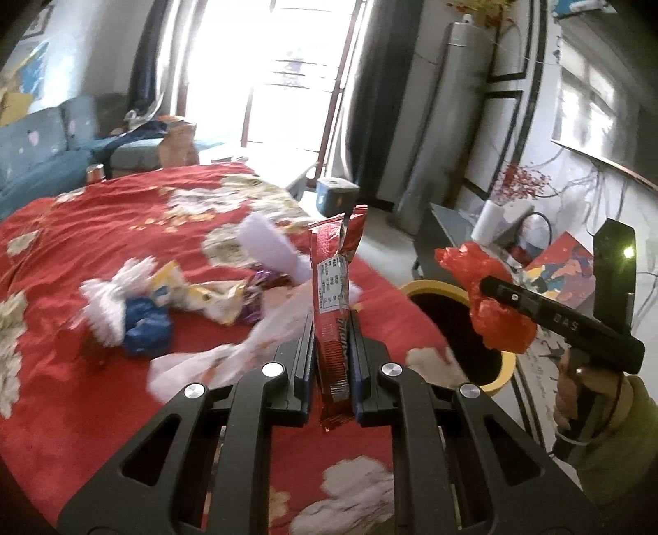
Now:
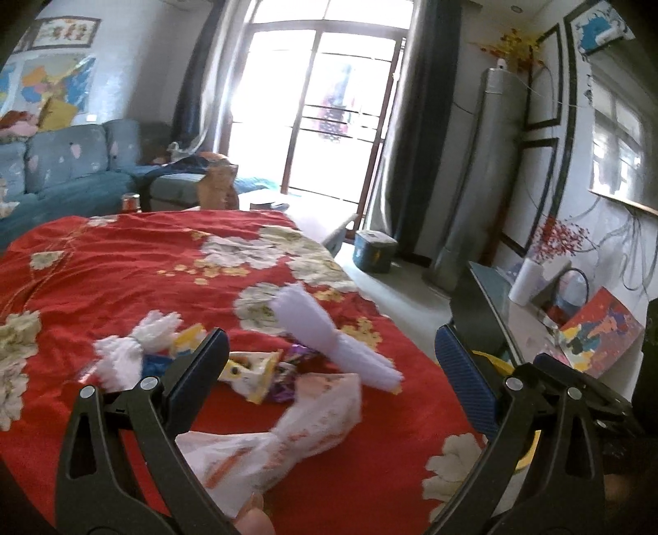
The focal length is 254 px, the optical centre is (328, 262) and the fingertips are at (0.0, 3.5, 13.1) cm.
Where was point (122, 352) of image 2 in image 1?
[106, 293]
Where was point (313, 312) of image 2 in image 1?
[272, 234]
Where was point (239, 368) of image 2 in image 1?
[211, 294]
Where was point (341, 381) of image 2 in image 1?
[300, 288]
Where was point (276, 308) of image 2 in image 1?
[240, 235]
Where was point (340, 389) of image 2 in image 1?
[300, 295]
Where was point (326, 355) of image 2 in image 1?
[287, 274]
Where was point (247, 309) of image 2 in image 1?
[215, 247]
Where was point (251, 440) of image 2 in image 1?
[224, 350]
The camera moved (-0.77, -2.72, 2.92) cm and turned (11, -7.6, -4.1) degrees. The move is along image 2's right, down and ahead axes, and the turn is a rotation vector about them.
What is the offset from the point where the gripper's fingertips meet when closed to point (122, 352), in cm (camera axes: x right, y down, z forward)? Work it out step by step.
In image 1: (106, 293)
Lens distortion: too large to triangulate
Estimated depth: about 14.4 cm
Right of the camera: about -16.7 cm
Down from the camera: about 7.3 cm
Offset = (right, down, depth) - fingertips = (-16.7, 7.3, 14.4) - (0.0, 3.5, 13.1) = (-16.7, 3.8, 1.3) cm
Between the fingers? no
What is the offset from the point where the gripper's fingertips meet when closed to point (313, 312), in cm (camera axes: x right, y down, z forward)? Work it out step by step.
In image 1: (272, 234)
Lens distortion: small
Without the rotation = (272, 234) rotated by (-11, 7.6, 4.1) degrees = (307, 280)
Disparity in y = 280 - 312 = -32 px
Pixels from centre = 280 - 262 = 18 px
Depth = (focal length * move down - pixels from centre * move ahead) / disparity = (254 * (-2.72) - 18 * 2.92) / (-32) = (-690.88 - 52.56) / (-32) = -743.44 / (-32) = 23.2 cm
Right of the camera = (x - centre x) * depth / focal length = (313 - 328) * 23.2 / 254 = -1.4 cm
Down from the camera = (y - centre y) * depth / focal length = (312 - 262) * 23.2 / 254 = 4.6 cm
Offset = (right, down, depth) - fingertips = (-1.4, 4.6, 23.2) - (0.0, 3.5, 13.1) = (-1.4, 1.1, 10.1) cm
Between the fingers? no
